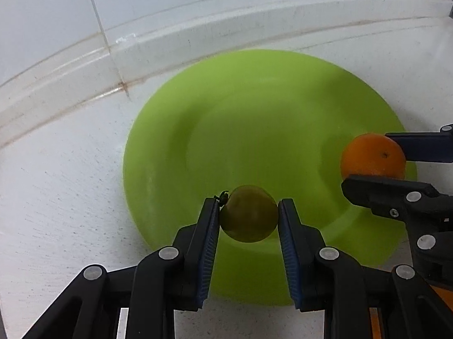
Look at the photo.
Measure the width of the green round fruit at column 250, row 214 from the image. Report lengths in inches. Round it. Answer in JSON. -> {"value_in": 1}
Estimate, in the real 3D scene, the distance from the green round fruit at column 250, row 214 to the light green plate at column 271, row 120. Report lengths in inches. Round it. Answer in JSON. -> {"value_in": 5}
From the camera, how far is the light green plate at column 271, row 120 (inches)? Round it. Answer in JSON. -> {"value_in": 8}
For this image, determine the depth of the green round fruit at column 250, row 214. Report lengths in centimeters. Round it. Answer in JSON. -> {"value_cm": 10}
